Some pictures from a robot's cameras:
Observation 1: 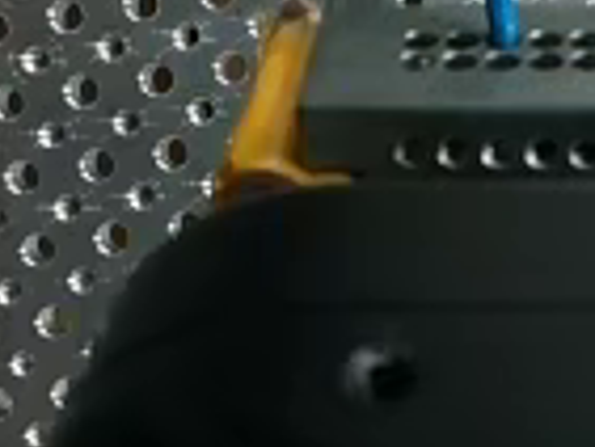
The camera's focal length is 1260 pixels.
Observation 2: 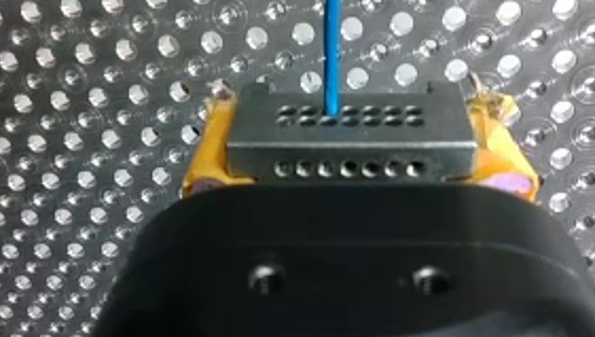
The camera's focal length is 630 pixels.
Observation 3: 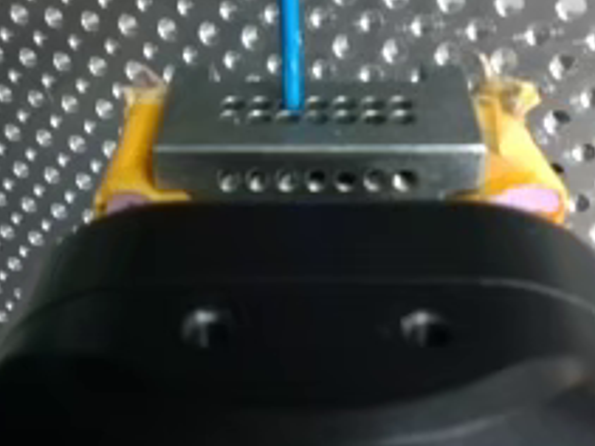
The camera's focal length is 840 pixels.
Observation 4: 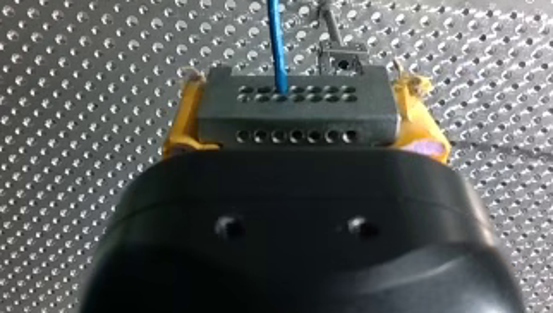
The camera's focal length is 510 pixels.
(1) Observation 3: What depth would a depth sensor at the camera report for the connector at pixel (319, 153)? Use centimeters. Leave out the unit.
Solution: 11.9
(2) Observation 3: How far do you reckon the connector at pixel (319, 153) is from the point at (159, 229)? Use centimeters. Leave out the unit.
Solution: 3.3
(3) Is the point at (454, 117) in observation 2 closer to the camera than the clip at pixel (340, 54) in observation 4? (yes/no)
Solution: Yes.
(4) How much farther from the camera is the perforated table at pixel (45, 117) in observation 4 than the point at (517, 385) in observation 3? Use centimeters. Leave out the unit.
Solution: 39.8
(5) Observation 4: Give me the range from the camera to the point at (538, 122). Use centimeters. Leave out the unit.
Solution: 47.2
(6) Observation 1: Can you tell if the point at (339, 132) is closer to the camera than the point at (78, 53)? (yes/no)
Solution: Yes.
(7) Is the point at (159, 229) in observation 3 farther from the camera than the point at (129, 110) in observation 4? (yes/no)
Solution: No.
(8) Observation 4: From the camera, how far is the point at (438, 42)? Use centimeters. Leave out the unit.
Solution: 43.3
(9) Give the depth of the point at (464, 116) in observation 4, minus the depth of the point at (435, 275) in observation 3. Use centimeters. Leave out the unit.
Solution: 38.2
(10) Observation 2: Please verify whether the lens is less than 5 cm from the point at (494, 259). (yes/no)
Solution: No.
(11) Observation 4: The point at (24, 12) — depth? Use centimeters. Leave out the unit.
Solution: 42.4
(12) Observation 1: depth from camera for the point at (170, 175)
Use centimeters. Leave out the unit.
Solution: 34.9
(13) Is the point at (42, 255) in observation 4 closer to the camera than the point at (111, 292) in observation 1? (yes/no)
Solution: No.
